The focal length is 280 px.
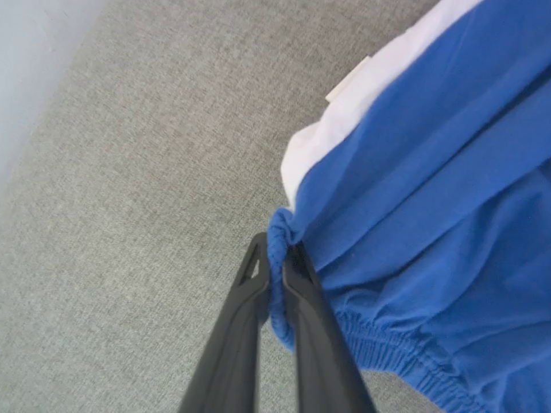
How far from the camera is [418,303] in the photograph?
0.110 m

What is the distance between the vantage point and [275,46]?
0.148 meters

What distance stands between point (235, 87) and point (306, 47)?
42 mm

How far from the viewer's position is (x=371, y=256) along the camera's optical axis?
0.115 meters

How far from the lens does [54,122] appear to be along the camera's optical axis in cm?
17.4

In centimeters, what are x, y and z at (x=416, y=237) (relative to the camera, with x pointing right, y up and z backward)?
(5.8, -1.2, -11.1)

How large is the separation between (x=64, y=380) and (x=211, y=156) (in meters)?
0.155

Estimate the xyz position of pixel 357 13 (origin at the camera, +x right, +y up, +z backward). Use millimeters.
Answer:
(42, 98, -142)

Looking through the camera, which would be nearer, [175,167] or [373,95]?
[373,95]

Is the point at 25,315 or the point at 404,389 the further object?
the point at 25,315

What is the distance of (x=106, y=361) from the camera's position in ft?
0.503

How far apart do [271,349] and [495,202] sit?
4.75 inches

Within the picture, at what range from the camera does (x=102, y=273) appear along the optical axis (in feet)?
0.515

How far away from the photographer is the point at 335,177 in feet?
0.394

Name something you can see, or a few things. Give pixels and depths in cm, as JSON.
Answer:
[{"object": "garment", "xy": [466, 200], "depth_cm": 10.7}]

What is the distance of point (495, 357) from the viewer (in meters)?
0.103

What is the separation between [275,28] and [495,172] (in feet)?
0.411

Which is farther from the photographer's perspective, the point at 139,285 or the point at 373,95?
the point at 139,285
